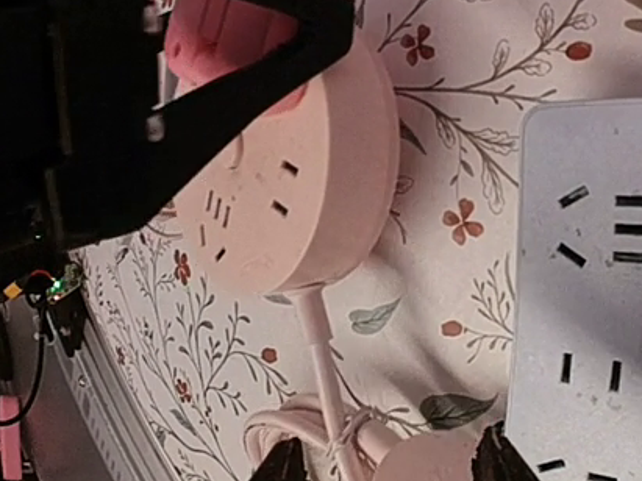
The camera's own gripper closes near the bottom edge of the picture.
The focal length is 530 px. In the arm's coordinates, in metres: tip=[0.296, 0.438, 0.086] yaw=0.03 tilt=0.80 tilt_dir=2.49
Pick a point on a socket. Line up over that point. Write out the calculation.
Socket: pixel (303, 177)
Where the gripper would land: (504, 390)
Gap right in the image ≈ -0.050 m
Gap up in the image ≈ 0.058 m
Image right, in the arm's axes = (cos(yaw), sin(yaw)) = (cos(0.03), sin(0.03)) = (1.000, 0.030)
Image up, in the arm's axes = (-sin(yaw), cos(yaw)) = (-0.030, 1.000)
Move = gap right * image right + gap up * image up = -0.050 * (1.000, 0.030) + 0.058 * (-0.030, 1.000) = (-0.052, 0.057) m
Target = tip + move = (0.296, 0.438) + (-0.052, 0.057) = (0.244, 0.495) m
Distance to move = sqrt((-0.052)^2 + 0.057^2) = 0.077 m
Lined up to begin with (within 0.02 m)? 0.077 >= 0.02, so no
